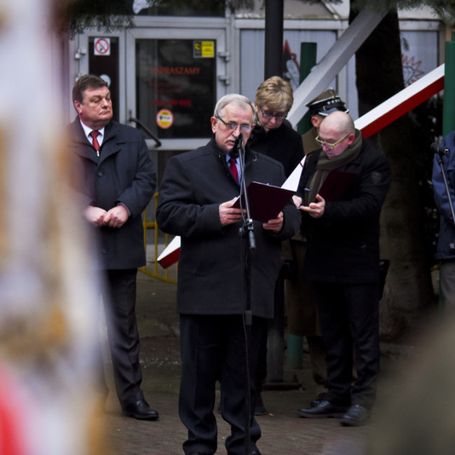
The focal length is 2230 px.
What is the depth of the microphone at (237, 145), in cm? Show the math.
Opposite edges: (241, 133), (231, 157)
True span across the view ≈ 12.4 cm
Apparent span = sqrt((241 - 231)^2 + (157 - 133)^2) = 26 px
Distance = focal length * true span / apparent span = 2230 * 12.4 / 26 = 1063.5 cm
